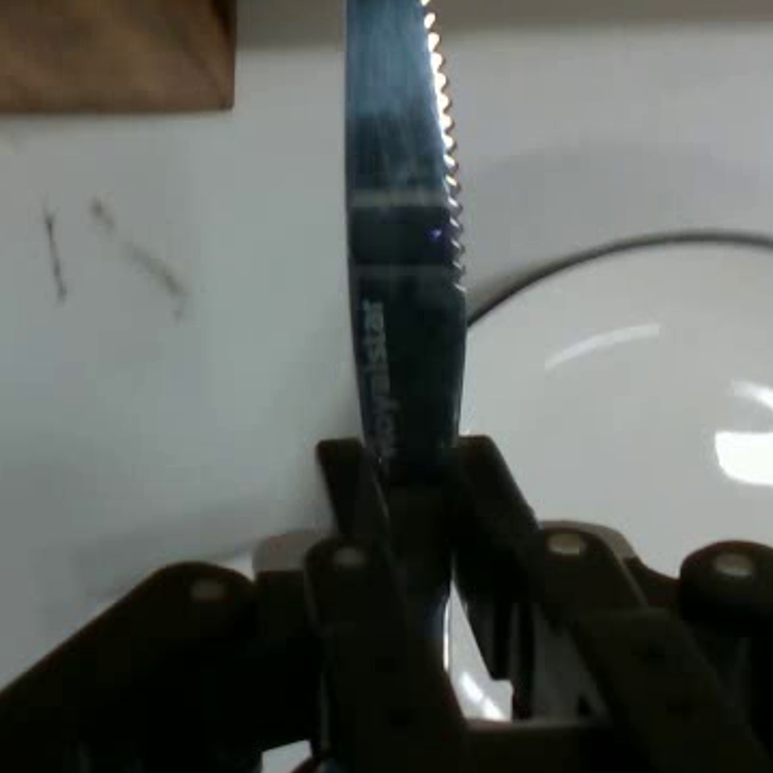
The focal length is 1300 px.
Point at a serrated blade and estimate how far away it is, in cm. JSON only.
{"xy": [399, 145], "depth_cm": 17.4}
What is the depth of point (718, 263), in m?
0.35
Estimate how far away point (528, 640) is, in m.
0.14
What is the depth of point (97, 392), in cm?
39.1
